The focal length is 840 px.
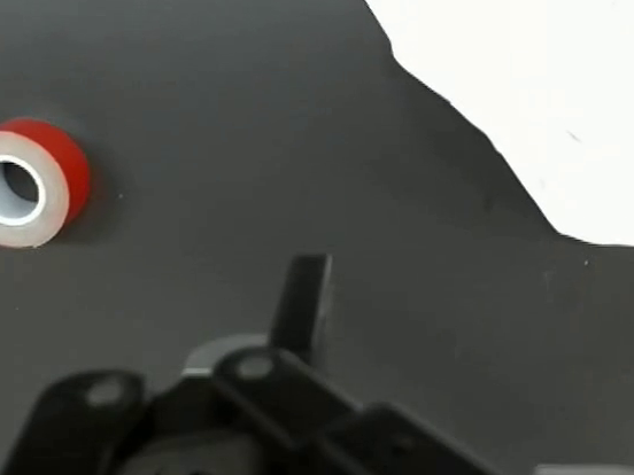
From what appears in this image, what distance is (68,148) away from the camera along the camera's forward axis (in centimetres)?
37.6

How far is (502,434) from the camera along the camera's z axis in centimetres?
41.6

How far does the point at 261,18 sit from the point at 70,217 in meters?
0.12

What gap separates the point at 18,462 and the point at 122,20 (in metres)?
0.29

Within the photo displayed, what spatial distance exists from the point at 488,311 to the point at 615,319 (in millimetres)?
59

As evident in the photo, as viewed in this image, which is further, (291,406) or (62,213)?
(62,213)

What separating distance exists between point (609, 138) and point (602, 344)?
0.345 ft

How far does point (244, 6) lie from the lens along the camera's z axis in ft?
1.16

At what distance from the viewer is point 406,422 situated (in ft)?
0.32

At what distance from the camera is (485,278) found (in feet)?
1.26

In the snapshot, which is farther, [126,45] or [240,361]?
[126,45]

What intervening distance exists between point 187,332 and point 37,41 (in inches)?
5.84

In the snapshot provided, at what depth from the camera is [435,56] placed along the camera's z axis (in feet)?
1.12

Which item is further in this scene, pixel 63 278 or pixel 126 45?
pixel 63 278

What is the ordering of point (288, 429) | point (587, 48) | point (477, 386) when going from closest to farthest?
point (288, 429) → point (587, 48) → point (477, 386)

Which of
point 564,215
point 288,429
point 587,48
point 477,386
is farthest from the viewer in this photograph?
point 477,386

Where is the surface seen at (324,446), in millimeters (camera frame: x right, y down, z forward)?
(1, 23, 94)

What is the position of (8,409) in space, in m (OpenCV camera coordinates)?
(-0.152, 0.085, 0.444)

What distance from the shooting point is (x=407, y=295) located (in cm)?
39.3

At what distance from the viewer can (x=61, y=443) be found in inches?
4.07

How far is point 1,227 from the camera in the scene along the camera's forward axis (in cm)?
37.6

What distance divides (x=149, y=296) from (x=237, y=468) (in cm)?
29.9

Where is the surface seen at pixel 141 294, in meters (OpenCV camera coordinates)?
(-0.082, 0.026, 0.410)
